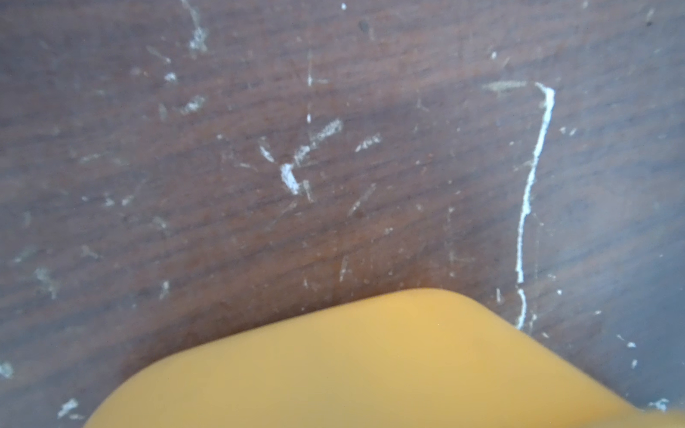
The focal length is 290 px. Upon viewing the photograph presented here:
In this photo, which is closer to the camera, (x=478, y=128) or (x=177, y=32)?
(x=177, y=32)

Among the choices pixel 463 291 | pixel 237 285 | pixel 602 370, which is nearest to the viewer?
pixel 237 285

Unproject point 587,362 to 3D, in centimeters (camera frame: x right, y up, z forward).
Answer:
(11.4, -6.5, 14.3)

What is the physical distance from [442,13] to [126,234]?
0.105 m

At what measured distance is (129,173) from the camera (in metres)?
0.072

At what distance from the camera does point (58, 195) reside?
2.72 inches

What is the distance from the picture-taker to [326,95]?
8.1cm

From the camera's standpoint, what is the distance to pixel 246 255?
8.6 cm

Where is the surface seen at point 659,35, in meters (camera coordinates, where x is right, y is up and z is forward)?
(0.107, 0.057, 0.106)

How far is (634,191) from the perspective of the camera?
12.2 cm

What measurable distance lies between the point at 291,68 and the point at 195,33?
0.024m

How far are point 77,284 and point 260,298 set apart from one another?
1.97 inches

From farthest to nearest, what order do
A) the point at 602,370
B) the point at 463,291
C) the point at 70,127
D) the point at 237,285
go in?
the point at 602,370 > the point at 463,291 > the point at 237,285 > the point at 70,127

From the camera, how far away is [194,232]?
0.264ft

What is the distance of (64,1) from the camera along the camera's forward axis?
60mm

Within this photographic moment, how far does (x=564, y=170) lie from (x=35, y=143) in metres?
0.161

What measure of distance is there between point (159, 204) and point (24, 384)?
6.5 centimetres

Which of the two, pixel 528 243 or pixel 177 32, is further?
pixel 528 243

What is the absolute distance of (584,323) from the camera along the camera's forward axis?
0.135 meters

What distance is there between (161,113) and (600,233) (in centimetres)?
16.1

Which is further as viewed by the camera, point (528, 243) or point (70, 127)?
point (528, 243)

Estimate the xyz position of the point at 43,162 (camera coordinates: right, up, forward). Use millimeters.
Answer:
(-74, 12, 66)

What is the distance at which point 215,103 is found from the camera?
7.4 centimetres
